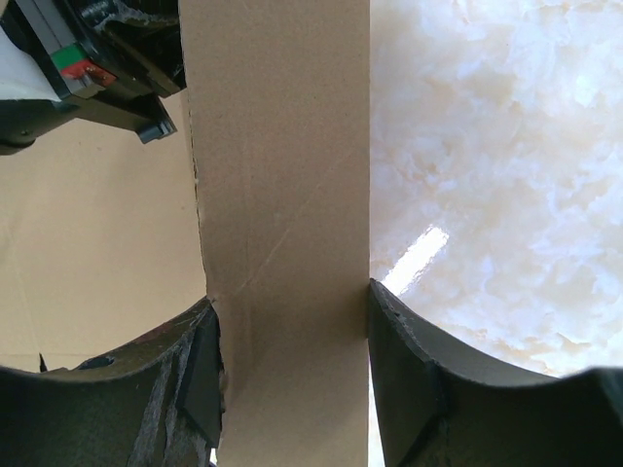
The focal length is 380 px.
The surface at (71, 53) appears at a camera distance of 10 centimeters.
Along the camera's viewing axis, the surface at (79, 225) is 31 centimeters out.
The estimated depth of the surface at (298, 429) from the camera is 13 centimeters.
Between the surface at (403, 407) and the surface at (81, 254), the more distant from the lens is the surface at (81, 254).
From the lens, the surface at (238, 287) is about 12 centimeters away.
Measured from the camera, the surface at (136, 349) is 8 centimeters away.
